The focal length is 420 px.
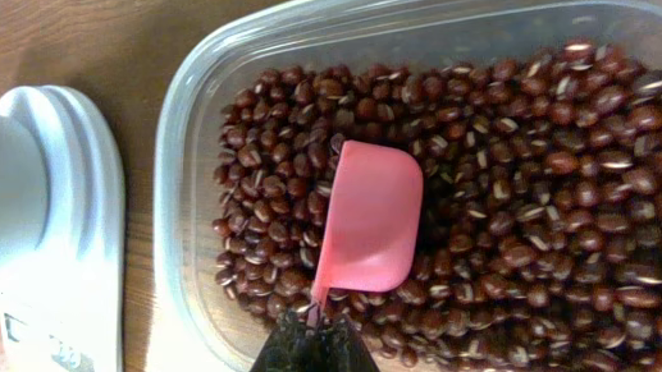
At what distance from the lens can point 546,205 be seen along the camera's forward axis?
112 millimetres

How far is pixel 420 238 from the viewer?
12.6 cm

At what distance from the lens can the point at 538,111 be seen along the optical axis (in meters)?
0.112

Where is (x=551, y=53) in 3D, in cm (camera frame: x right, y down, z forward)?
(5.7, -3.5, 10.8)

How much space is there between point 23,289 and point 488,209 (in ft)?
1.124

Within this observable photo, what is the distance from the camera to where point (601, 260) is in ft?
0.347

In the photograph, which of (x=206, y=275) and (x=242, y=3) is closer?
(x=206, y=275)

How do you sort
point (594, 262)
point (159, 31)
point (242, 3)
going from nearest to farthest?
point (594, 262) → point (242, 3) → point (159, 31)

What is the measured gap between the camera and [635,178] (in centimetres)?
10.1

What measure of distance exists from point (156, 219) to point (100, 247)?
0.478 ft

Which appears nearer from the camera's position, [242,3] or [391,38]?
[391,38]

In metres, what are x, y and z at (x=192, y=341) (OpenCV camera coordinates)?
(-0.045, 0.051, 0.134)

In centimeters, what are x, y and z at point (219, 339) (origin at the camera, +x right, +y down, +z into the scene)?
(-3.7, 5.1, 13.7)

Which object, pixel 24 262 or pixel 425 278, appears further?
pixel 24 262

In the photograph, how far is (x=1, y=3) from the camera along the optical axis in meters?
0.383

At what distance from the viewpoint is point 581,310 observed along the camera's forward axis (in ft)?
0.360

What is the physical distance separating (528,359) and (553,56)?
0.082 m

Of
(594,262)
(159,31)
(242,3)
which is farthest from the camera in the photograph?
(159,31)

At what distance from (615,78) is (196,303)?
0.138 metres

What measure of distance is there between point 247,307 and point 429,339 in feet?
0.208

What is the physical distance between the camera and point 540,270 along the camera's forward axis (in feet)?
0.372

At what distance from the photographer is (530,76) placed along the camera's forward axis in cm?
11.0

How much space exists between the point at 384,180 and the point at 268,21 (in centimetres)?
5.7
